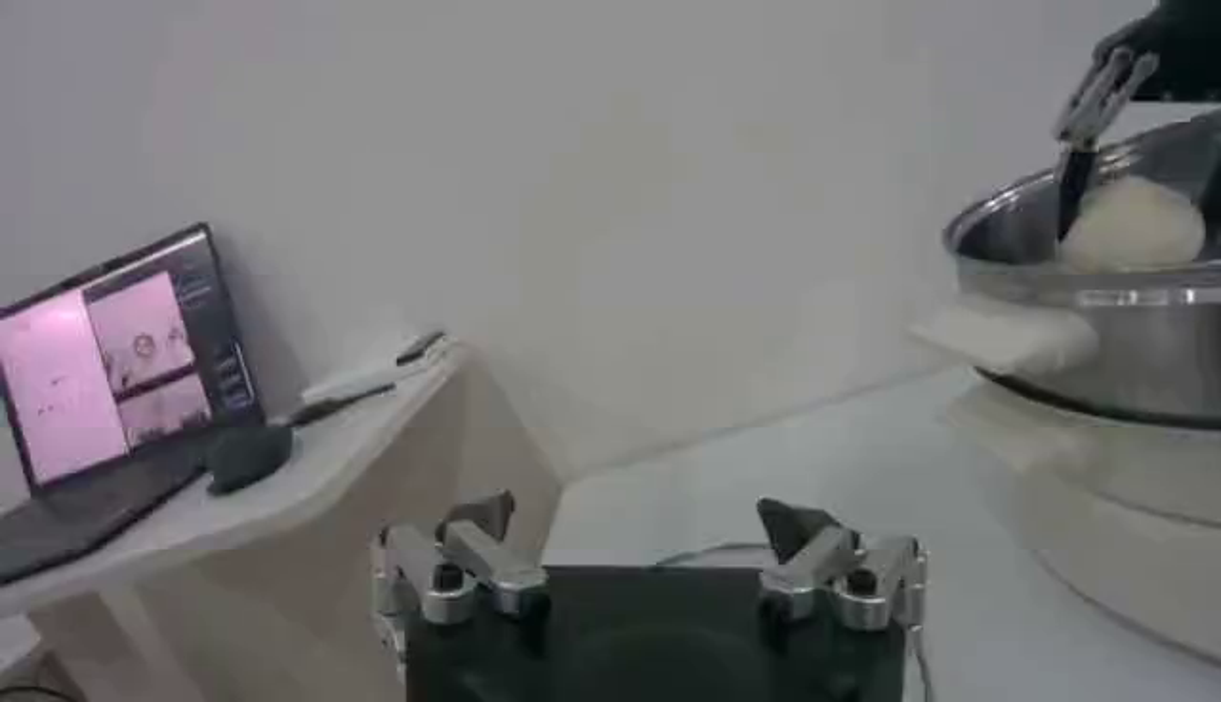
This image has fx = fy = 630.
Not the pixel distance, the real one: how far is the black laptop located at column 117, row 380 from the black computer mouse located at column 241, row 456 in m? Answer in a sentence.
I'd say 0.412 meters.
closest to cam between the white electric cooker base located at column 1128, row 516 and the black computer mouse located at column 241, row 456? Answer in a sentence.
It looks like the white electric cooker base is nearer.
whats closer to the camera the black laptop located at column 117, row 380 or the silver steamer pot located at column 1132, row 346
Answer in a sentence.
The silver steamer pot is in front.
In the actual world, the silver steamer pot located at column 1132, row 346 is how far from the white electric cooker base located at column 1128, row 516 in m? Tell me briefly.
Roughly 0.104 meters in a straight line.
